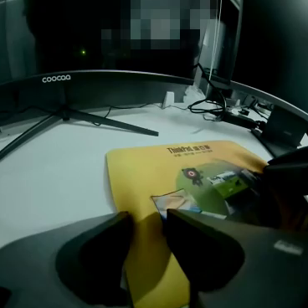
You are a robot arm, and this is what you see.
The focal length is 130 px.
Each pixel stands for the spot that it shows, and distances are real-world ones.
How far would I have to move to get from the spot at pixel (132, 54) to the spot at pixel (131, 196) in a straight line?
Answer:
9 inches.
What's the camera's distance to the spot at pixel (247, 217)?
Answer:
5 inches.
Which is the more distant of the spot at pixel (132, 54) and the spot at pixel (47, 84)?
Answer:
The spot at pixel (132, 54).
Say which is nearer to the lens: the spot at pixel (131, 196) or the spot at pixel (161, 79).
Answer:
The spot at pixel (131, 196).
